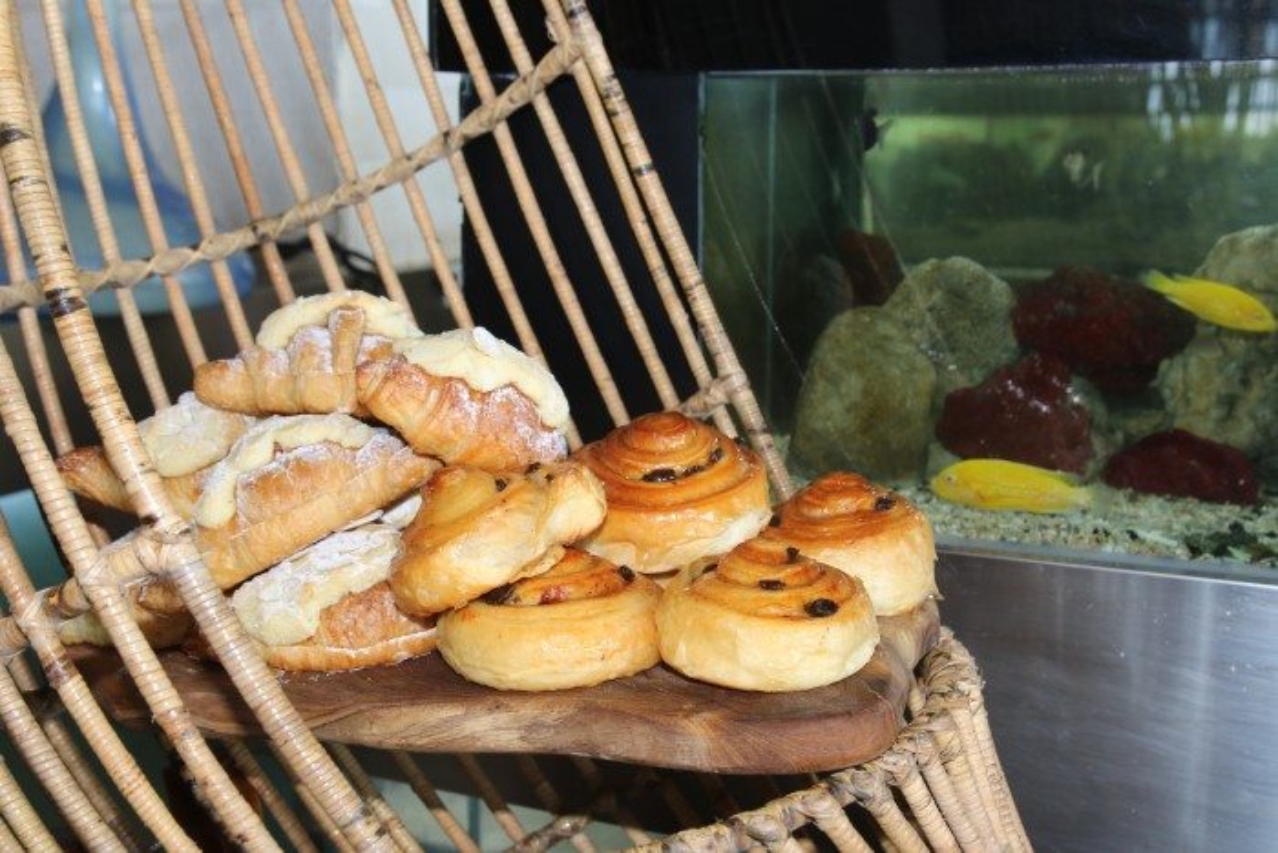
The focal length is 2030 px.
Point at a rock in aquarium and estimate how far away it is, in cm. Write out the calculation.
Position in the image: (1101, 326)
Opposite edges: (1017, 305), (1185, 346)
Size in the image = sqrt((1185 - 1017)^2 + (346 - 305)^2) = 173 px
Real size: about 12.7 cm
Distance = focal length * real size / size in the image = 2030 * 12.7 / 173 = 149.0 cm
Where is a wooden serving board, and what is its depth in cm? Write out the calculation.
Position in the image: (574, 718)
Opposite edges: (99, 696), (902, 711)
Size in the image = sqrt((902 - 99)^2 + (711 - 696)^2) = 803 px
Real size: about 32.9 cm
Distance = focal length * real size / size in the image = 2030 * 32.9 / 803 = 83.2 cm
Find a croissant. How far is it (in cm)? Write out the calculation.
Position in the image: (296, 488)
Opposite edges: (196, 536), (402, 442)
Size in the image = sqrt((402 - 196)^2 + (536 - 442)^2) = 226 px
Real size: about 9.9 cm
Distance = focal length * real size / size in the image = 2030 * 9.9 / 226 = 88.9 cm
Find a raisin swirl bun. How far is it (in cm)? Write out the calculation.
Position in the image: (765, 621)
Opposite edges: (658, 616), (877, 625)
Size in the image = sqrt((877 - 658)^2 + (625 - 616)^2) = 219 px
Real size: about 9.0 cm
Distance = focal length * real size / size in the image = 2030 * 9.0 / 219 = 83.4 cm
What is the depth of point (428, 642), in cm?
89.3
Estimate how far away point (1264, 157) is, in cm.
140.3
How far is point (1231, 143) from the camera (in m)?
1.41
